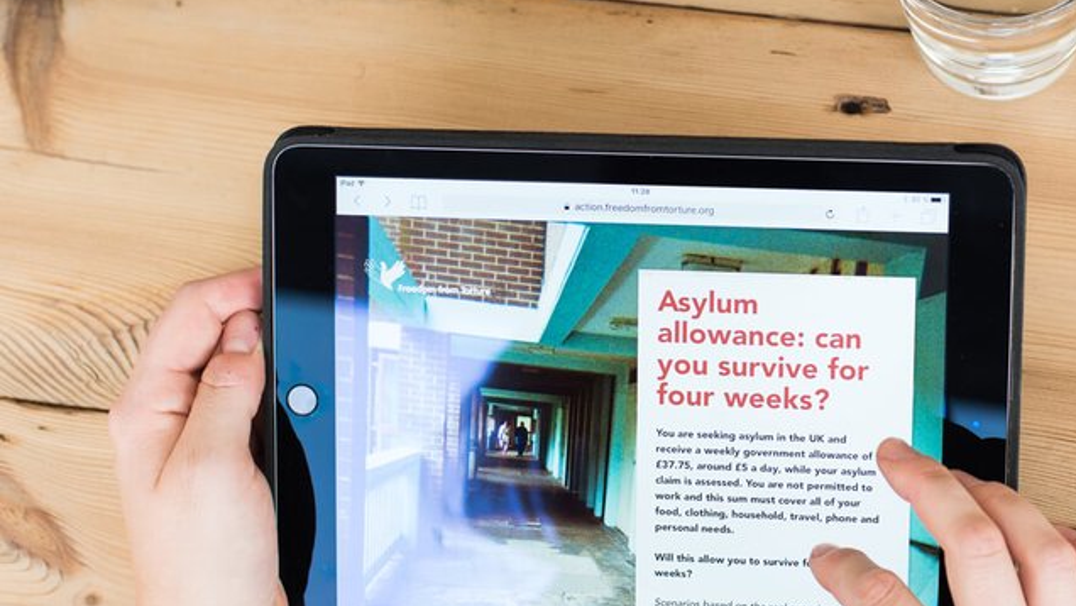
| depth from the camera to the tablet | 0.58 m |
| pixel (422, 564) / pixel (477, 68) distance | 0.17 m |
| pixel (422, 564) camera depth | 0.60 m |
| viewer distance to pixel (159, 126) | 0.64 m |
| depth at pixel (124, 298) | 0.64 m |
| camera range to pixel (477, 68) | 0.64 m |
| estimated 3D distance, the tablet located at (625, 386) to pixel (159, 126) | 0.19 m |
